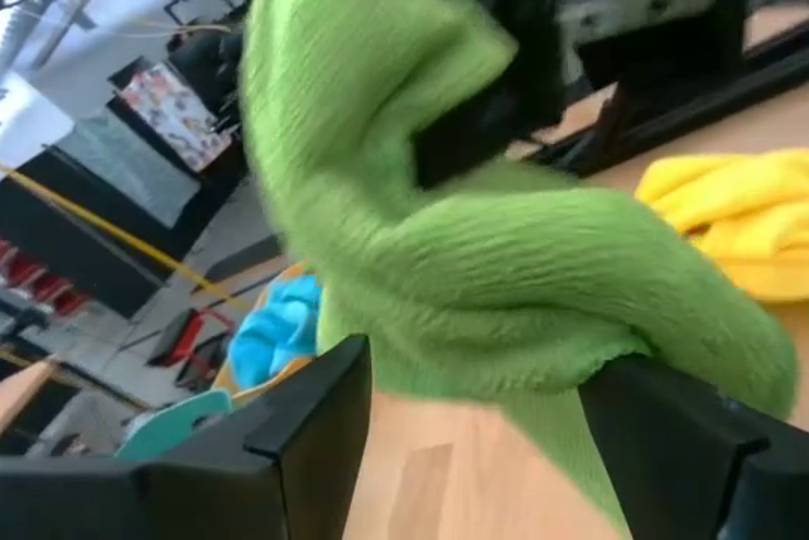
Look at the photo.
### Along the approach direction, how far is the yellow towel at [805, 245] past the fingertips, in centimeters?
18.1 cm

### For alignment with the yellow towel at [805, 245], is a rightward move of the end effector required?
yes

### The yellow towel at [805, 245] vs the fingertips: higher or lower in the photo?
higher

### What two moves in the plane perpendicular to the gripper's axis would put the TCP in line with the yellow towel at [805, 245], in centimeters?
right by 20.9 cm, down by 2.6 cm

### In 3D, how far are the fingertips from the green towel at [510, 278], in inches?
1.2 in

